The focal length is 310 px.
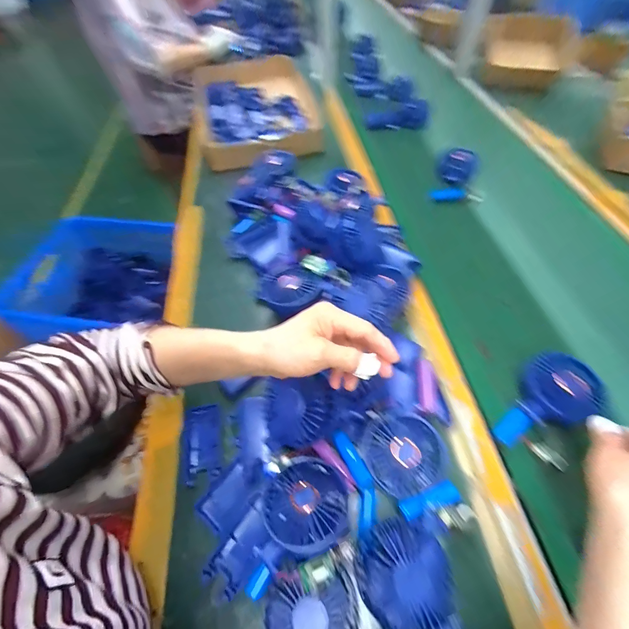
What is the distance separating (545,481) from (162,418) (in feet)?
1.57

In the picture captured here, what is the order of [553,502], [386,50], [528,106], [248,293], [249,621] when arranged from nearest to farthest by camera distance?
[249,621]
[553,502]
[248,293]
[528,106]
[386,50]

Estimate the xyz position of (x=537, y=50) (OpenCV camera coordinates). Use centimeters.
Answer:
(73.9, -87.5, 102.6)

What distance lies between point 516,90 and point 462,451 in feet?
4.02

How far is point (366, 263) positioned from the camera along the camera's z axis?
0.50 m

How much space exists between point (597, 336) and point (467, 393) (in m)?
0.31

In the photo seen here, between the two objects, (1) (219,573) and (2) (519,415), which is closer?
(1) (219,573)

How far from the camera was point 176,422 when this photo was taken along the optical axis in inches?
16.97

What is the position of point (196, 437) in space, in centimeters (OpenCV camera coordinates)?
(-15.2, 15.9, 40.0)

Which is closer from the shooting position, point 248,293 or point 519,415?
point 519,415

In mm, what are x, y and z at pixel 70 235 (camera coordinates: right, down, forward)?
(-1036, -334, 1312)

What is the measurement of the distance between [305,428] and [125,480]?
481 mm

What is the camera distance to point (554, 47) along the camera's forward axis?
3.322 ft

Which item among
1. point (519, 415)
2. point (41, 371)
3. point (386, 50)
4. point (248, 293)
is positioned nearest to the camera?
point (41, 371)

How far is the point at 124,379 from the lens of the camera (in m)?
0.32

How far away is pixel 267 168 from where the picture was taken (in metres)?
0.68

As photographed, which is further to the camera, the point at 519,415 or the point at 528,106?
the point at 528,106

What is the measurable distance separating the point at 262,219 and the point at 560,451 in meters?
0.57

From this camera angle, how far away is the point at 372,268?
0.50 meters

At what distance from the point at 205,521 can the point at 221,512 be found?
0.065 ft

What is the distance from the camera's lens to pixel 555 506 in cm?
33.6

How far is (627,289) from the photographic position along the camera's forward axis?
510 millimetres

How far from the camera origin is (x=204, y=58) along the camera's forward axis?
3.726 ft
